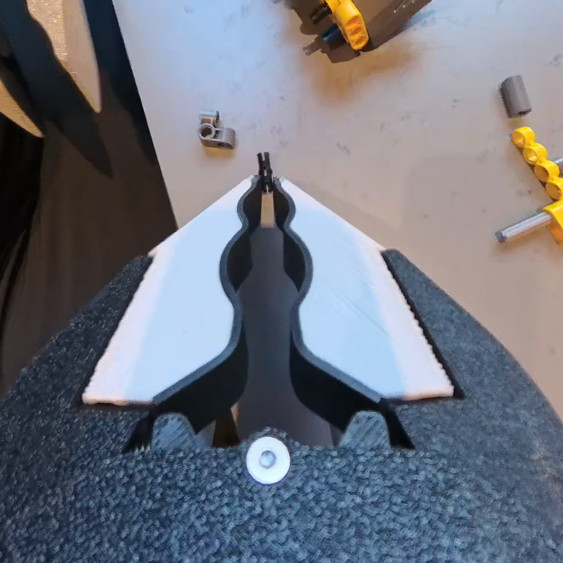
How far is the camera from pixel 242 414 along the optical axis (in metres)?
0.151

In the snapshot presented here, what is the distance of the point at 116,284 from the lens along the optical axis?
87 mm

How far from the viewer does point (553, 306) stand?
147mm

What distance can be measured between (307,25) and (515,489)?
0.587ft

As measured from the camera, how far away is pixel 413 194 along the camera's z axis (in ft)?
0.498

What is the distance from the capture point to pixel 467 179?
0.151 m

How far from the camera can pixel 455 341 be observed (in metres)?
0.078

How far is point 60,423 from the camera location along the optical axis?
0.063 metres

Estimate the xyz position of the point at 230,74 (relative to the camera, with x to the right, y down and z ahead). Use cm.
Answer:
(-2.4, -9.6, 15.8)

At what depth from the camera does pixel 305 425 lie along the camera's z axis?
14.9 cm

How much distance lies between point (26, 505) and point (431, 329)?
0.236ft

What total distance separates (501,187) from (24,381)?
16.7cm

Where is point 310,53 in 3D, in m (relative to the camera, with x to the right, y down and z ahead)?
(0.013, -0.105, 0.157)

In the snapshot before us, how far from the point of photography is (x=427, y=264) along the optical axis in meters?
0.150

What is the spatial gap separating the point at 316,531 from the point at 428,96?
0.162 metres

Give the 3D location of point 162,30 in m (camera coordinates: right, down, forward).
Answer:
(-0.057, -0.121, 0.160)
